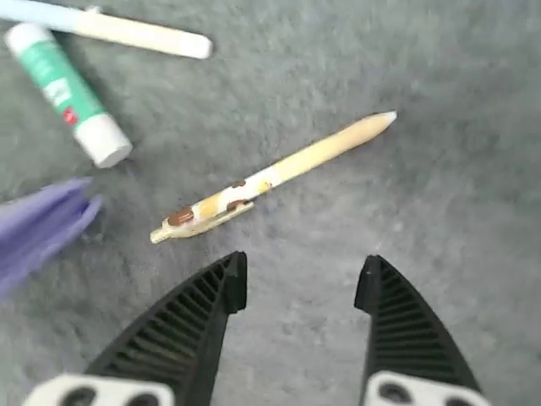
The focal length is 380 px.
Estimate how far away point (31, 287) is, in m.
0.22
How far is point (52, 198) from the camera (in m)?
0.19
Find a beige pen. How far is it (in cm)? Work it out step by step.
Pixel: (270, 174)
Edges: (152, 241), (396, 118)
Apparent size = √((396 − 152)² + (241 − 118)²) = 273 px
Real size ≈ 14.6 cm
Distance = focal length × real size ÷ apparent size = 380 × 14.6 ÷ 273 = 20.3 cm
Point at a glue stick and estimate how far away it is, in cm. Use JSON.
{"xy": [68, 93], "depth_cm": 20.3}
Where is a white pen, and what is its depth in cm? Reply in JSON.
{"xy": [111, 25], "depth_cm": 20.6}
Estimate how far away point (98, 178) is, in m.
0.21
